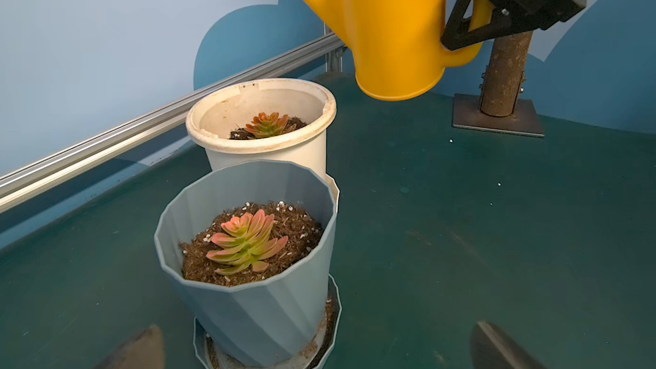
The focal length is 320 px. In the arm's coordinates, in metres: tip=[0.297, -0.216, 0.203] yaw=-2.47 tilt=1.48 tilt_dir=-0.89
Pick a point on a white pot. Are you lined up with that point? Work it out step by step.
White pot: pixel (326, 107)
Where the gripper would land, going straight down: below the picture
Error right in the picture ≈ 0.005 m
Error up in the picture ≈ 0.253 m
Picture right, in the arm's axes = (cos(yaw), sin(yaw)) = (cos(-2.47), sin(-2.47)) = (-0.783, -0.622)
Picture up, in the arm's axes = (-sin(yaw), cos(yaw)) = (0.622, -0.783)
Move = error right × picture right + error up × picture up = 0.005 × (-0.783, -0.622) + 0.253 × (0.622, -0.783) = (0.153, -0.201) m
Goal = tip + move = (0.297, -0.216) + (0.153, -0.201) = (0.450, -0.417) m
Length of the move = √(0.153² + (-0.201)²) = 0.253 m
Lined up (within 0.02 m)? 0.253 ≥ 0.02, so no
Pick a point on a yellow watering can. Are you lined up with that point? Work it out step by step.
Yellow watering can: pixel (390, 13)
Where the gripper would land, going straight down: below the picture
Error right in the picture ≈ 0.062 m
Error up in the picture ≈ 0.221 m
Picture right, in the arm's axes = (cos(yaw), sin(yaw)) = (cos(-2.47), sin(-2.47)) = (-0.783, -0.622)
Picture up, in the arm's axes = (-sin(yaw), cos(yaw)) = (0.622, -0.783)
Move = error right × picture right + error up × picture up = 0.062 × (-0.783, -0.622) + 0.221 × (0.622, -0.783) = (0.089, -0.212) m
Goal = tip + move = (0.297, -0.216) + (0.089, -0.212) = (0.386, -0.428) m
Length of the move = √(0.089² + (-0.212)²) = 0.230 m
Lined up (within 0.02 m)? 0.230 ≥ 0.02, so no
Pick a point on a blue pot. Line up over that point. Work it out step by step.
Blue pot: pixel (257, 313)
Where the gripper would land, going straight down: below the picture
Error right in the picture ≈ -0.044 m
Error up in the picture ≈ 0.064 m
Picture right, in the arm's axes = (cos(yaw), sin(yaw)) = (cos(-2.47), sin(-2.47)) = (-0.783, -0.622)
Picture up, in the arm's axes = (-sin(yaw), cos(yaw)) = (0.622, -0.783)
Move = error right × picture right + error up × picture up = -0.044 × (-0.783, -0.622) + 0.064 × (0.622, -0.783) = (0.074, -0.023) m
Goal = tip + move = (0.297, -0.216) + (0.074, -0.023) = (0.371, -0.239) m
Length of the move = √(0.074² + (-0.023)²) = 0.077 m
Lined up before moving (within 0.02 m)? 0.077 ≥ 0.02, so no
